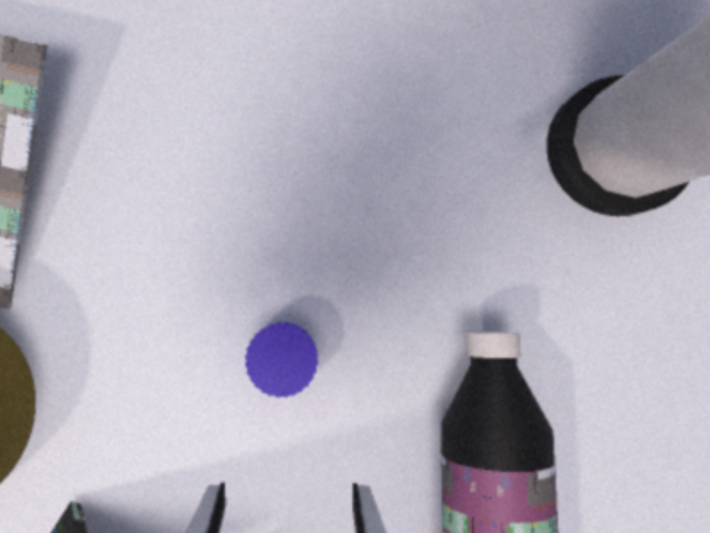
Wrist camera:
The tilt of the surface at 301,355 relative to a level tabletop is 0°.
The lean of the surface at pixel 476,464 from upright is 53°.
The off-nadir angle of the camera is 6°.
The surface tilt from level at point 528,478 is 13°.
